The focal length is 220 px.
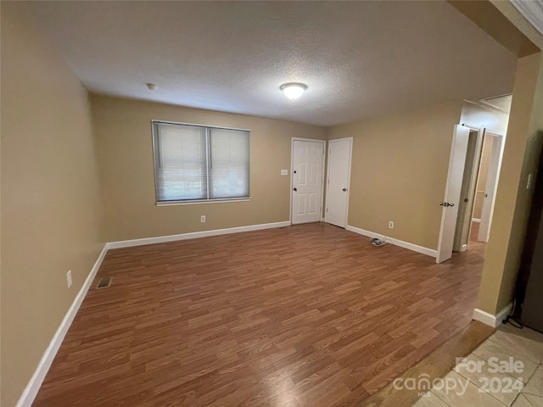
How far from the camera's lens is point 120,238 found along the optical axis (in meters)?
3.74

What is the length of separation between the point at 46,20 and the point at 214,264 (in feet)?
9.21

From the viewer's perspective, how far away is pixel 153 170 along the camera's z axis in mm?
3846

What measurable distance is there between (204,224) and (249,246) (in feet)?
3.54

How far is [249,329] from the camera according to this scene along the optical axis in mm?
1934

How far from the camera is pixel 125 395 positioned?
1.35 metres

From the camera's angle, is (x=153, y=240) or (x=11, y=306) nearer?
(x=11, y=306)

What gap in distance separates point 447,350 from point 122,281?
3.30 m

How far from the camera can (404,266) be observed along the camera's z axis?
10.5ft

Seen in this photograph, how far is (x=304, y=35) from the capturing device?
1715 millimetres

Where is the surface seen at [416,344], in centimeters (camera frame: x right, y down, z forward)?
(114, 112, 177)

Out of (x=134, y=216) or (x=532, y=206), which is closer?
(x=532, y=206)

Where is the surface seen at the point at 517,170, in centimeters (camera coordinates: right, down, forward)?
(195, -26, 178)

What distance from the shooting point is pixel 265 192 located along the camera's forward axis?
4930 mm

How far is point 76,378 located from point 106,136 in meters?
3.21

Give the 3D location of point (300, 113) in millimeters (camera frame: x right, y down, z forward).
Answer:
(537, -1658, 4125)

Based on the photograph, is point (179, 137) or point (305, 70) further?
point (179, 137)

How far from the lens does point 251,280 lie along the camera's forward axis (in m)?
2.78

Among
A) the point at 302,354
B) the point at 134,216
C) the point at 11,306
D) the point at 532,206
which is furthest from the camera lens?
the point at 134,216

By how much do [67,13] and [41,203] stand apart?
1.31 meters

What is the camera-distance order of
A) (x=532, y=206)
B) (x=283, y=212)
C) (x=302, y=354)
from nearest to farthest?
(x=302, y=354) → (x=532, y=206) → (x=283, y=212)

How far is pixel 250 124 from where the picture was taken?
179 inches

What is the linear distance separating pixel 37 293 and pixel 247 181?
3566 millimetres
